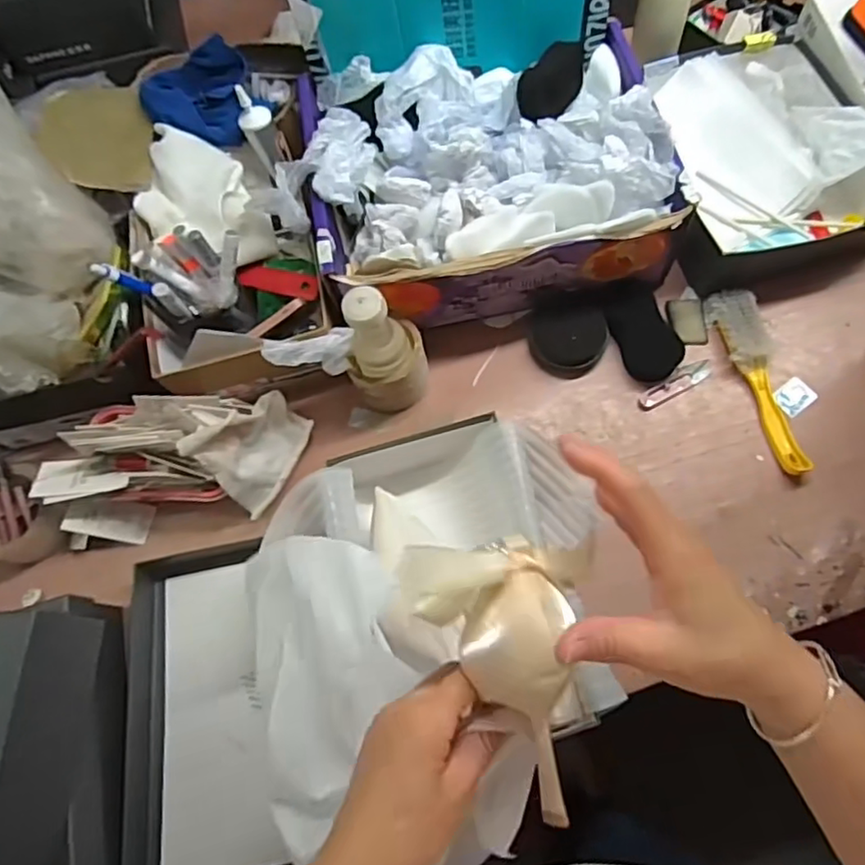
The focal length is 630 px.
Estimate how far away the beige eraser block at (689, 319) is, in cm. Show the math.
Opposite edges: (688, 298), (688, 346)
True size parallel to the image plane ≈ 5.9 cm
Size in pixels = 346 − 298 = 48 px
Distance from the camera = focal length × true size / size in pixels = 630 × 5.9 / 48 = 77.4 cm
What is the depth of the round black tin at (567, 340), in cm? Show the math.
Opposite edges: (527, 338), (608, 338)
True size parallel to the image plane ≈ 9.7 cm
Size in pixels = 608 − 527 = 81 px
Distance from the camera = focal length × true size / size in pixels = 630 × 9.7 / 81 = 75.4 cm
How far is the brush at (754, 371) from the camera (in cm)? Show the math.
Opposite edges: (727, 291), (793, 480)
True size parallel to the image plane ≈ 23.1 cm
Size in pixels = √((793 − 727)² + (480 − 291)²) = 200 px
Distance from the camera = focal length × true size / size in pixels = 630 × 23.1 / 200 = 72.8 cm
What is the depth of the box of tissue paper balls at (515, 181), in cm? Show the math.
Opposite edges: (307, 191), (682, 193)
True size parallel to the image plane ≈ 44.1 cm
Size in pixels = √((682 − 307)² + (193 − 191)²) = 375 px
Distance from the camera = focal length × true size / size in pixels = 630 × 44.1 / 375 = 74.1 cm
